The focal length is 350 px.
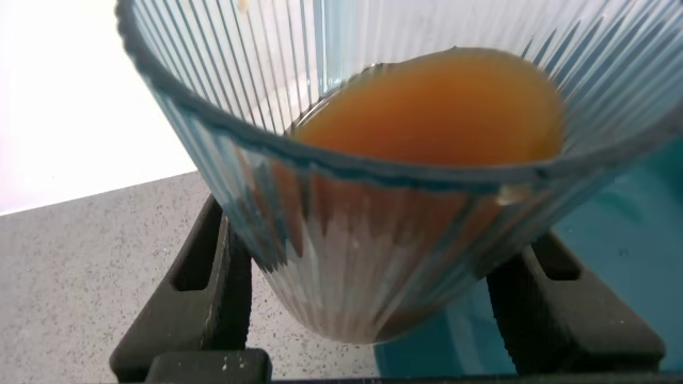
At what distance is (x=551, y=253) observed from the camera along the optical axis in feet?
0.27

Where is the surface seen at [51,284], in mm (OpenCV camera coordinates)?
(-353, 117, 425)

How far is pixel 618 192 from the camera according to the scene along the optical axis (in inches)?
9.22

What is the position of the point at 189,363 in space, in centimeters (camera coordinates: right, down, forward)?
(-2.6, 3.1, 6.1)

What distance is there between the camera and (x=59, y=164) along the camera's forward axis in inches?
18.04

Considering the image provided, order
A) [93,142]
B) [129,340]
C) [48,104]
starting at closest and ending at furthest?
[129,340] < [48,104] < [93,142]

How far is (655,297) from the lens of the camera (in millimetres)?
199

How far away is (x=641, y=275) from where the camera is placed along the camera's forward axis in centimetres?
20.7

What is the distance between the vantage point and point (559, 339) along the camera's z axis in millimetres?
69

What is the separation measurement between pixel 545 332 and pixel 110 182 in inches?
21.68

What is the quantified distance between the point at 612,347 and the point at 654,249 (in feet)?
0.68

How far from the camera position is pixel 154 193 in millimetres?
444

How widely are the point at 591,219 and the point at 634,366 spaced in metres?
0.21

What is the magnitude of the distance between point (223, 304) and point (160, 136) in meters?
0.38

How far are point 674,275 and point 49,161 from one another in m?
0.64

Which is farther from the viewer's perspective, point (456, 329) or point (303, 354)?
point (303, 354)

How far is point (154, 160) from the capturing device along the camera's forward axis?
1.433 feet

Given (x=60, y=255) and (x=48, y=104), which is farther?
(x=60, y=255)

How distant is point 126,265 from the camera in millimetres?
392

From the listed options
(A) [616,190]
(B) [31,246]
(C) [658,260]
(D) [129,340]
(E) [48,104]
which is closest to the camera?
(D) [129,340]

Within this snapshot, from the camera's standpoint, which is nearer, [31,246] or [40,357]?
[40,357]

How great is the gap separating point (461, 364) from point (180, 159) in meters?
0.38

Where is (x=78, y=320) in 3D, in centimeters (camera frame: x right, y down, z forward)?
(-28.0, 14.2, 37.3)
